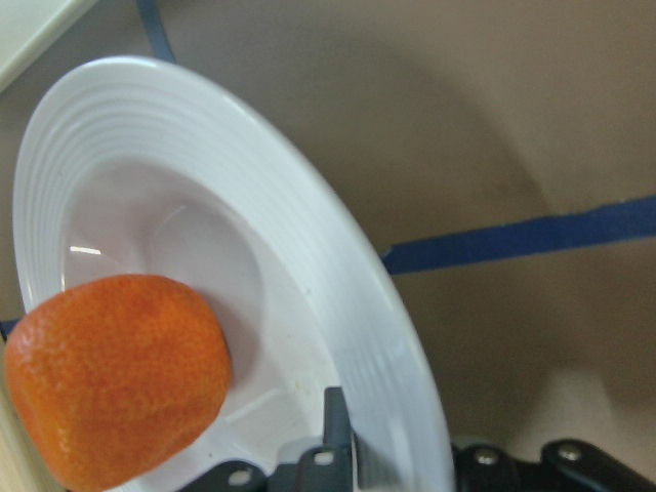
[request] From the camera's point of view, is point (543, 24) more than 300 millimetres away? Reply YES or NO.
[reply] NO
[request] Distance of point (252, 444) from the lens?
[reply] 201 millimetres
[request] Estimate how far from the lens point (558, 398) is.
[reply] 135 millimetres
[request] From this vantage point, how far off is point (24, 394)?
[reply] 146 millimetres
